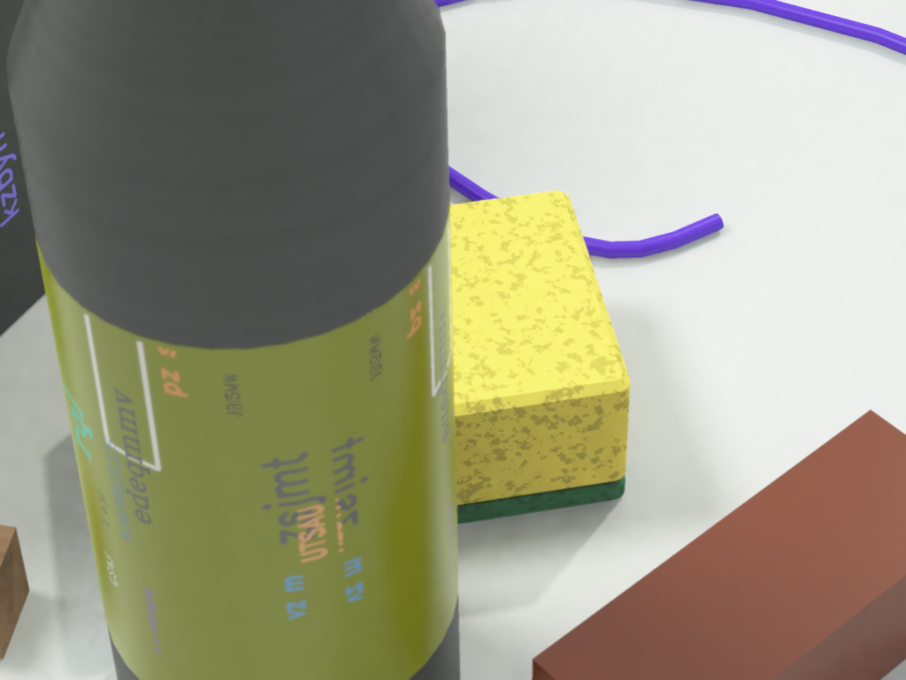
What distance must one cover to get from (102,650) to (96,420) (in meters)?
0.13

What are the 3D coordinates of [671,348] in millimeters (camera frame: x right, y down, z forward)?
(56, 2, 639)

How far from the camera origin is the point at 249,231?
0.41 m

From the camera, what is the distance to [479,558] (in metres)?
0.59

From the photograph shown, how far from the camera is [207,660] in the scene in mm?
496

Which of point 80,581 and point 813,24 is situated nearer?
point 80,581

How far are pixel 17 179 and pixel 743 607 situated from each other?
21.7 cm

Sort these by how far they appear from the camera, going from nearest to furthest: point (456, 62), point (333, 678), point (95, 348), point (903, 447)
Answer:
point (95, 348) → point (333, 678) → point (903, 447) → point (456, 62)

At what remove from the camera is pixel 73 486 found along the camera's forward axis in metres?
0.61

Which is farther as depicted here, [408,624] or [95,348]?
[408,624]

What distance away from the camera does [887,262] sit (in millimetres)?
660

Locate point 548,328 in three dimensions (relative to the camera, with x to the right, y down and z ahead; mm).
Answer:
(22, -3, 587)

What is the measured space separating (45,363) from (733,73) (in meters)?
0.22

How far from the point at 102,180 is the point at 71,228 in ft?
0.06

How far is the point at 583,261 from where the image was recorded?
60.3cm

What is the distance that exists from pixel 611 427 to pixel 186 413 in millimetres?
163

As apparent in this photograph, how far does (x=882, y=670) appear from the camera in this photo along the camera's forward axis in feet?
1.84

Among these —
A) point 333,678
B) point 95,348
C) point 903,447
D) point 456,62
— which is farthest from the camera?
point 456,62

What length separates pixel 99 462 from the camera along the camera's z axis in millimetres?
472

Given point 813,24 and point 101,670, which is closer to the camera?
point 101,670

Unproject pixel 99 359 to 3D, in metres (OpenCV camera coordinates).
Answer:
(-0.063, 0.003, 0.446)

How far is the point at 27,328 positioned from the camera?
2.126ft
